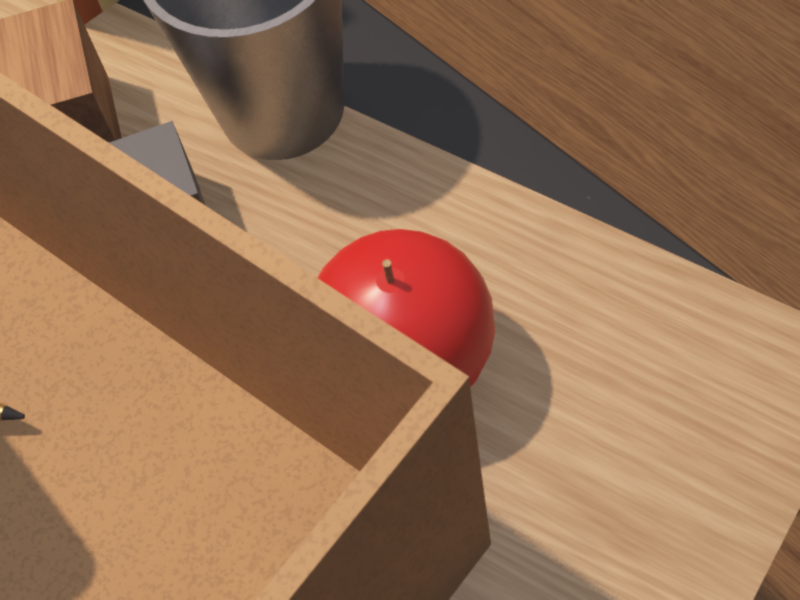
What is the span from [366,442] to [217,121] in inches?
6.14

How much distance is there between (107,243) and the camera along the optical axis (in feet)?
1.374

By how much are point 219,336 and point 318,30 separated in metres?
0.106

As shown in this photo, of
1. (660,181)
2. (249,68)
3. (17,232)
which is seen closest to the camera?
(249,68)

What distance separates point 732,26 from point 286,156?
102.1 centimetres

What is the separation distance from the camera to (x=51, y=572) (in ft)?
1.399

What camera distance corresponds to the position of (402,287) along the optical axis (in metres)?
0.403

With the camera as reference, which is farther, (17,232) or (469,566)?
(17,232)

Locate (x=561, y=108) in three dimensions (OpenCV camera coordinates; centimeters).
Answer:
(16.5, -19.6, 138.3)

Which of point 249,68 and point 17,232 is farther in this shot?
point 17,232

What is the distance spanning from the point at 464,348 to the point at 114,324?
13.3cm

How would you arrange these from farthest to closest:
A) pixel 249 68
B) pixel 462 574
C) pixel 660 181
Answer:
1. pixel 660 181
2. pixel 249 68
3. pixel 462 574

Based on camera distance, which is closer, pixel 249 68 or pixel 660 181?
pixel 249 68

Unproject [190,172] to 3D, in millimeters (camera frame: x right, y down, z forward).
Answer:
(-71, -43, 459)

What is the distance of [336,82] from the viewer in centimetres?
47.9

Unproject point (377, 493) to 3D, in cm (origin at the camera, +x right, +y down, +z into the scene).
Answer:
(-0.5, 4.4, 30.5)

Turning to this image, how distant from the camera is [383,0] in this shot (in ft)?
4.848

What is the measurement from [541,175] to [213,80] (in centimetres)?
12.1

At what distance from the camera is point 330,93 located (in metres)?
0.478

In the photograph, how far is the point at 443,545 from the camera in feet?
1.228

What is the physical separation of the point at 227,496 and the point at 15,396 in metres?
0.085

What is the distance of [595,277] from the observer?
1.513 ft

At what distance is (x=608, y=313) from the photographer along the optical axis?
454 mm
